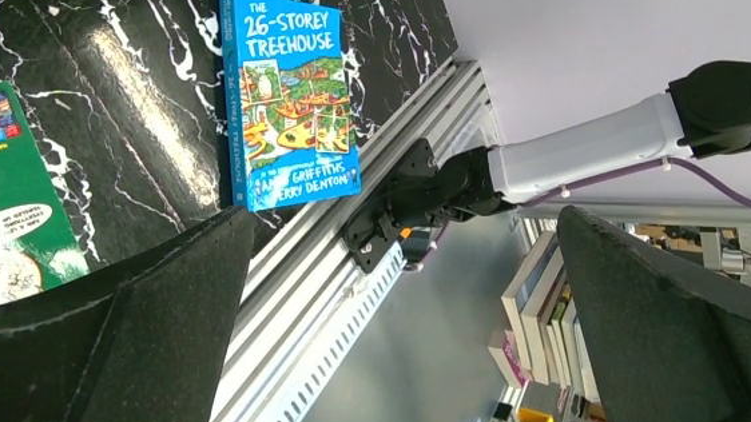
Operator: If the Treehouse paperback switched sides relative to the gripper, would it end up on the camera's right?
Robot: yes
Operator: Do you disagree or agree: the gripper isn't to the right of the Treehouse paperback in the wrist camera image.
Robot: disagree
